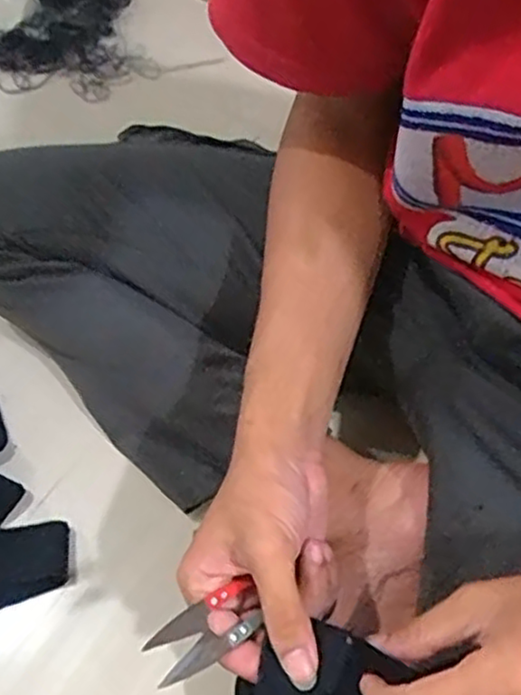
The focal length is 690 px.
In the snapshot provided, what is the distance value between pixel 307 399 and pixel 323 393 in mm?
14

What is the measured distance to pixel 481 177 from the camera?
351 millimetres

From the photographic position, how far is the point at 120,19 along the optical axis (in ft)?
2.704

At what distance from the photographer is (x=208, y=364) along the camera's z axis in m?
0.526

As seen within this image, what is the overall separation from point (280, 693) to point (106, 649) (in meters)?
0.174

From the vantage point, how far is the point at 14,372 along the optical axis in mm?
615

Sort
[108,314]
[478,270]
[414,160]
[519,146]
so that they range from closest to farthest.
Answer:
[519,146] → [414,160] → [478,270] → [108,314]

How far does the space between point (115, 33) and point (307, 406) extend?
60.3cm

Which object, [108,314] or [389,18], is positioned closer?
[389,18]

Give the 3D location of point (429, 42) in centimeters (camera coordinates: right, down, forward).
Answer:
(7.6, -13.7, 31.2)

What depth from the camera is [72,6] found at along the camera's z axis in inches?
32.41

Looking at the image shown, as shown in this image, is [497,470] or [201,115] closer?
[497,470]

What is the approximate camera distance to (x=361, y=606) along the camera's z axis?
18.18 inches

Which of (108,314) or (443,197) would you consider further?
(108,314)

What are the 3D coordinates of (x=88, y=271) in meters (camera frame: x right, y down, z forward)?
(-0.135, -0.059, 0.535)

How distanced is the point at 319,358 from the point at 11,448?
29.3 cm

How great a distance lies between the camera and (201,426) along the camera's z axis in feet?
1.743

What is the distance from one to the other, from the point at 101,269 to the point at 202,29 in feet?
1.333

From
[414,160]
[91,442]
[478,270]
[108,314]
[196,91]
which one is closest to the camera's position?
[414,160]

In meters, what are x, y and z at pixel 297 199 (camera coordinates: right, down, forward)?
(0.024, -0.097, 0.452)

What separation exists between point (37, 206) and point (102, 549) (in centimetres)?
27.5

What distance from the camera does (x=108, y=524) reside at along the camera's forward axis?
0.545 m

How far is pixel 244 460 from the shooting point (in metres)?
0.393
